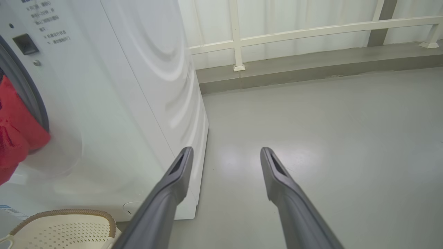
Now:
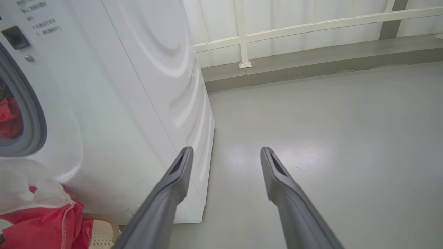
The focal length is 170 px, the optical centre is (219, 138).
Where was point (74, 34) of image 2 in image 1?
[82, 44]
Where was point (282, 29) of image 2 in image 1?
[275, 34]
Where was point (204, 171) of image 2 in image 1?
[197, 170]
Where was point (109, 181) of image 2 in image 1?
[107, 178]
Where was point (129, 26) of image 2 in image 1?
[130, 35]
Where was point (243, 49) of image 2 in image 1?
[237, 53]
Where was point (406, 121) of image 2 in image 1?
[388, 125]
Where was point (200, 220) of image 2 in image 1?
[192, 217]
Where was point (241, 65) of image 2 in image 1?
[234, 68]
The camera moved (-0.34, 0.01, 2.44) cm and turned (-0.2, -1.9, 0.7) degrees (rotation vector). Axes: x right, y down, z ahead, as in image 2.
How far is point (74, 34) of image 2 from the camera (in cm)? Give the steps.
In image 1: (82, 44)
Lens distortion: small
Corrected for the turn = (82, 44) rotated by (0.2, 1.9, -0.7) degrees = (90, 47)
Disparity in x = 90 - 74 = 16 px
Pixels from centre = 90 - 219 = -129 px
Depth = (focal length × move right - pixels from centre × move ahead) / disparity = (170 × (-0.34) - (-129) × 2.44) / 16 = (-57.8 - (-314.76)) / 16 = 256.96 / 16 = 16.1 cm
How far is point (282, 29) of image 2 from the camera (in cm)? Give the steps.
In image 1: (275, 34)
Lens distortion: small
Corrected for the turn = (275, 34) rotated by (0.2, 1.9, -0.7) degrees = (280, 31)
Disparity in x = 280 - 282 = -2 px, too small to triangulate
Depth by eye ≈ 92.2 cm
